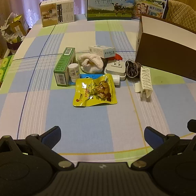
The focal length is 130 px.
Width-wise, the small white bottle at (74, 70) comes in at 0.03 m.
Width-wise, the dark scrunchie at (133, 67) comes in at 0.04 m.
